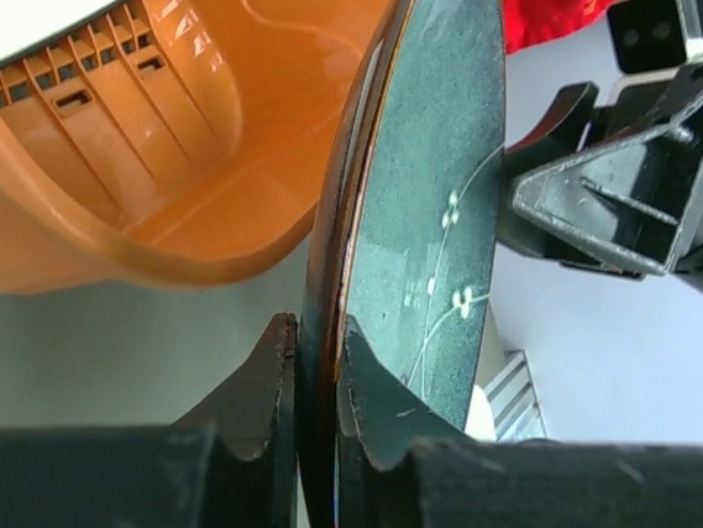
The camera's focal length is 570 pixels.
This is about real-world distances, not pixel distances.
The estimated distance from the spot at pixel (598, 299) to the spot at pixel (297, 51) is 20.2 in.
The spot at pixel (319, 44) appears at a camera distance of 14.1 in.
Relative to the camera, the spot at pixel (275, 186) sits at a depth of 13.2 in.
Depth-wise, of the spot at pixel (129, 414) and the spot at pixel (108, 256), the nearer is the spot at pixel (108, 256).
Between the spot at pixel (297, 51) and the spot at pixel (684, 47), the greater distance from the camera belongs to the spot at pixel (297, 51).
